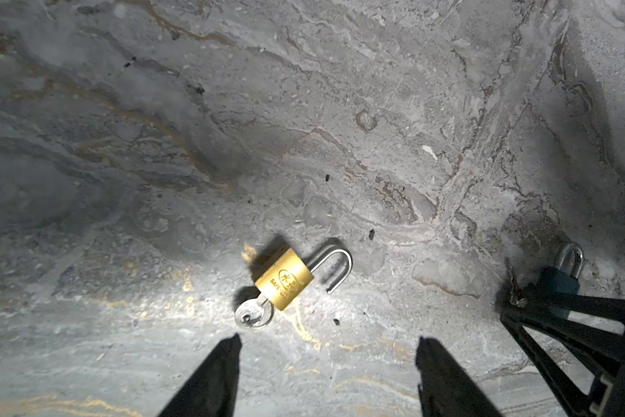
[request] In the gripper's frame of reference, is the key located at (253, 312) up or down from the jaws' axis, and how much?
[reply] Down 3.8 cm
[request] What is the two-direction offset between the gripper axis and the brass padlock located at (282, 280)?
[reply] Left 2.2 cm / down 2.4 cm
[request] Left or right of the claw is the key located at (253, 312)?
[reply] Left
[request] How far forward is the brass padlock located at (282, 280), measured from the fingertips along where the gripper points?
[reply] 5.8 cm
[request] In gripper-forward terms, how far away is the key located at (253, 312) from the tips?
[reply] 5.2 cm
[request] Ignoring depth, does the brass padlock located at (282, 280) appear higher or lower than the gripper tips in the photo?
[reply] Higher
